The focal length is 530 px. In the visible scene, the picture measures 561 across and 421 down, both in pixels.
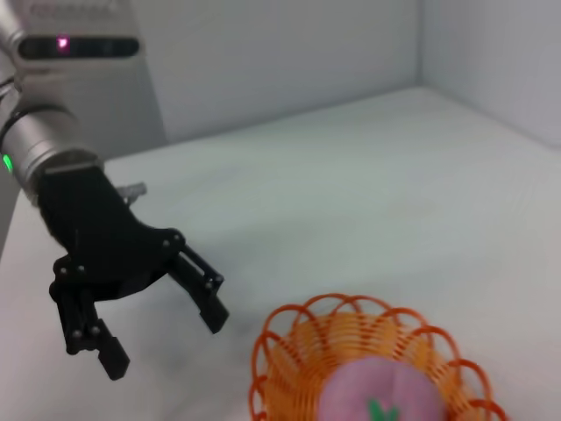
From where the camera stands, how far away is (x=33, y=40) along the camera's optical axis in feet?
1.069

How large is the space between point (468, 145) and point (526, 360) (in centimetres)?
33.5

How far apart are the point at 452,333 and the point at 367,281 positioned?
0.083 meters

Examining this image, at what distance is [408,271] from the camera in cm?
43.4

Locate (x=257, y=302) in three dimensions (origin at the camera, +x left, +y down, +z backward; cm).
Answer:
(2.3, 7.3, -42.8)

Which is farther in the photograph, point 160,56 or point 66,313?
point 160,56

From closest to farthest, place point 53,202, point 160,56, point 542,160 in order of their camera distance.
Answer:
point 53,202, point 542,160, point 160,56

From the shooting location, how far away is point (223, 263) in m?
0.483

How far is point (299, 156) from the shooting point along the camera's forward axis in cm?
66.4

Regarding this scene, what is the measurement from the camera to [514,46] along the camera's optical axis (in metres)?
0.607

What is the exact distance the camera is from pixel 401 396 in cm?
26.3

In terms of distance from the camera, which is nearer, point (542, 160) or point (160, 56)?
point (542, 160)

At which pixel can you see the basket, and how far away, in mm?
[288, 352], 337 mm

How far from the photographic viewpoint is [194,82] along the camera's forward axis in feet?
2.459

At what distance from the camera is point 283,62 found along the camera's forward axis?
768 millimetres

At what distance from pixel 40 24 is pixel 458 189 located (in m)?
0.395

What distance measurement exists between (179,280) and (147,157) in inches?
16.48

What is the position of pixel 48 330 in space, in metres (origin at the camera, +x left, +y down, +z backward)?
(0.194, 0.097, -0.437)
